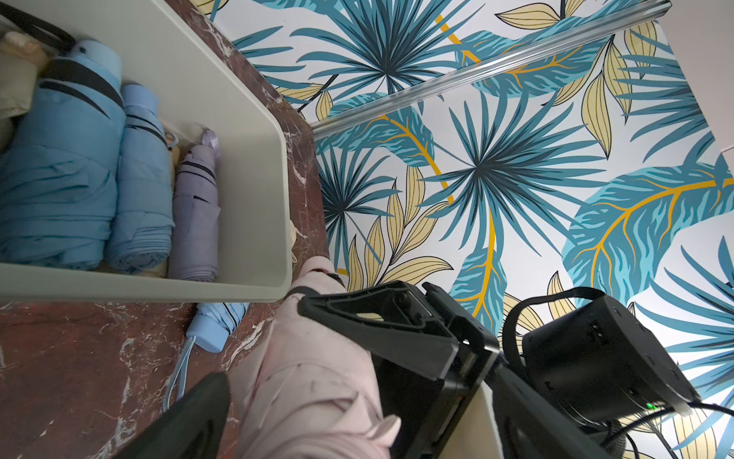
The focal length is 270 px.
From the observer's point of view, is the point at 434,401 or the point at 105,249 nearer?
the point at 434,401

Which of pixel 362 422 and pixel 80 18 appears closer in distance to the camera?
pixel 362 422

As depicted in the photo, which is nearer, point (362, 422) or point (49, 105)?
point (362, 422)

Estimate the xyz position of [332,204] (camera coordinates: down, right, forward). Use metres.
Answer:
(-0.076, -0.111, 0.880)

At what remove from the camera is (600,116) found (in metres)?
0.711

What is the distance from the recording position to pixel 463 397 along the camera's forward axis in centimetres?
15.2

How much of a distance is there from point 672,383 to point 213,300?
286 millimetres

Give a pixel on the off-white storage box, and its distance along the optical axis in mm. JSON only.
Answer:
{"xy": [204, 89], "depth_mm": 279}

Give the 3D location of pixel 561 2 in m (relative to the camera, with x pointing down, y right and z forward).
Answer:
(-0.502, 0.457, 0.658)

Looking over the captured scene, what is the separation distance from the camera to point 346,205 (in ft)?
2.839

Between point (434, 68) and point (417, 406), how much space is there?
82.9 centimetres

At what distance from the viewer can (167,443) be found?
2.57 inches

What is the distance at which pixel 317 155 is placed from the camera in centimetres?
92.6

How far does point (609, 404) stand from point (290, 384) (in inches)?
7.25

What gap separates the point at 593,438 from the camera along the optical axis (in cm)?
19.3

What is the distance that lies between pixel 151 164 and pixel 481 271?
2.342ft

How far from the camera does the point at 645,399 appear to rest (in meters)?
0.154

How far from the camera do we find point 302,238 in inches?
26.36
